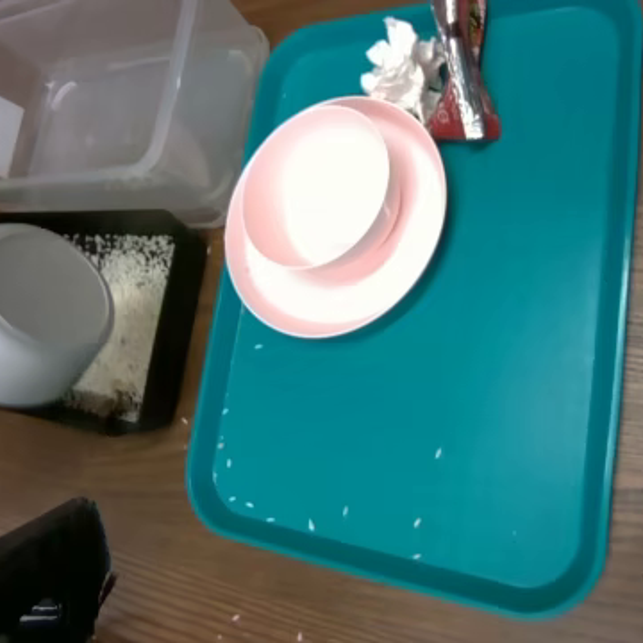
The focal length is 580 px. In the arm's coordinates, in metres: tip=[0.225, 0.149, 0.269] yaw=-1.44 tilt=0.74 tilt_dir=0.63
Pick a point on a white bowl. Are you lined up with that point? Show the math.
White bowl: at (16, 288)
Going straight down, the gripper lands at: (566, 467)
Error right in the picture ≈ -0.289 m
Error up in the picture ≈ 0.101 m
Picture right, in the arm's axes = (cos(yaw), sin(yaw)) = (cos(-1.44), sin(-1.44)) = (0.130, -0.991)
Picture up, in the arm's axes = (-sin(yaw), cos(yaw)) = (0.991, 0.130)
Move = error right · picture right + error up · picture up = -0.289 · (0.130, -0.991) + 0.101 · (0.991, 0.130) = (0.063, 0.300) m
New position = tip + move = (0.225, 0.149) + (0.063, 0.300) = (0.288, 0.449) m
Distance to move = √(0.063² + 0.300²) = 0.307 m
Lined up (within 0.02 m)? 0.307 ≥ 0.02, so no
